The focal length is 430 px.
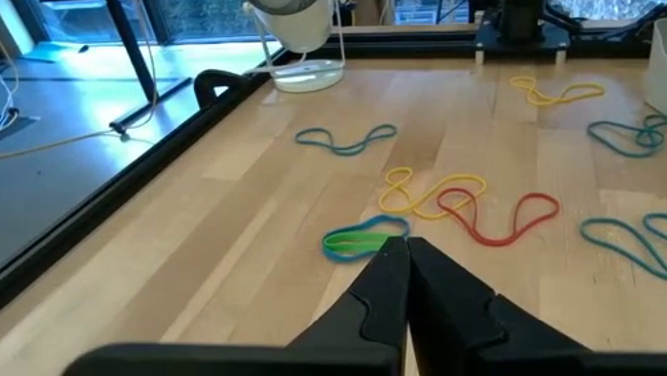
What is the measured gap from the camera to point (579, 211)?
330 millimetres

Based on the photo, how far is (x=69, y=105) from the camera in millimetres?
3373

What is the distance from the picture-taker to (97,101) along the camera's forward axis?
336.7cm

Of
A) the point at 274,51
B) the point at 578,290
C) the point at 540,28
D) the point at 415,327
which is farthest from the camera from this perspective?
the point at 274,51

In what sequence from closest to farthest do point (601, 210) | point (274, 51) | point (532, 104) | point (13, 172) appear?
1. point (601, 210)
2. point (532, 104)
3. point (274, 51)
4. point (13, 172)

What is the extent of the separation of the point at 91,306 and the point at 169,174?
178 mm

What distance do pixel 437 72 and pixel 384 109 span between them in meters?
0.129

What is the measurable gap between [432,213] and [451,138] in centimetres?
12.5

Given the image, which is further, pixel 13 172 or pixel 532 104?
pixel 13 172

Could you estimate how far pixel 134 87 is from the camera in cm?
350.9

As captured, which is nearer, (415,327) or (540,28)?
(415,327)

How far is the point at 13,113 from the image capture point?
3.362m

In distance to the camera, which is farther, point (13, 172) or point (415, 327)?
point (13, 172)

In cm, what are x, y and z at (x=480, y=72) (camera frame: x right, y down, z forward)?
(20.1, -15.8, 57.7)

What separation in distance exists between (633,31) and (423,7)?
2.645 meters

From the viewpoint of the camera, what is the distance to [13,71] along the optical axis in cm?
412.6

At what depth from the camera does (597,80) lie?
50.8cm

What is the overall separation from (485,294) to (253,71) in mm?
616

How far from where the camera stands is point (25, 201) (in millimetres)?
2256

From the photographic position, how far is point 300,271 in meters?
0.322

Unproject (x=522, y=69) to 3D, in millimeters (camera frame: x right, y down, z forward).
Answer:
(255, -159, 565)

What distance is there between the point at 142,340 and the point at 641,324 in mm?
312

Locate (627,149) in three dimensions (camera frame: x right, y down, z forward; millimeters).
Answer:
(274, -36, 386)
